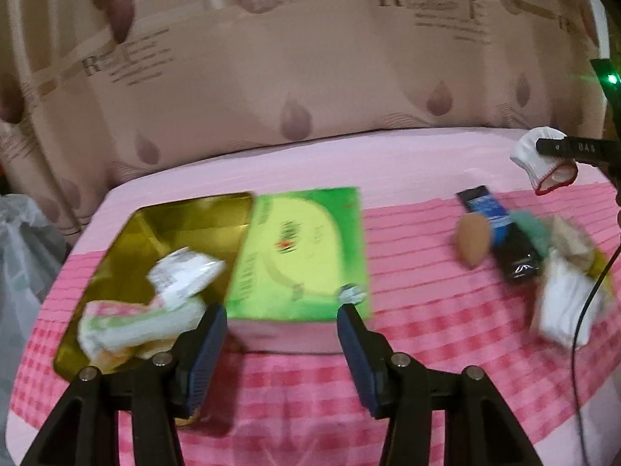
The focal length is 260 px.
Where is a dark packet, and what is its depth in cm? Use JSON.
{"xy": [500, 237], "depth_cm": 20.6}
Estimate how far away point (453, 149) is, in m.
0.358
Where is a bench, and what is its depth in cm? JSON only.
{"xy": [414, 297], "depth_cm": 20.5}
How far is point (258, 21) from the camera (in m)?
0.298
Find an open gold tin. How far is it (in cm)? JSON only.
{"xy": [182, 233], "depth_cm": 33.0}
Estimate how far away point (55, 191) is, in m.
0.427
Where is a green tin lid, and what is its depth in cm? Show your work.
Location: (307, 250)
Edge pixels: (236, 260), (365, 253)
Apparent size = √((365 - 236)² + (260 - 253)²) = 129 px
Actual size ≈ 9.3 cm
Distance = focal length × actual size / apparent size = 260 × 9.3 / 129 = 18.7 cm
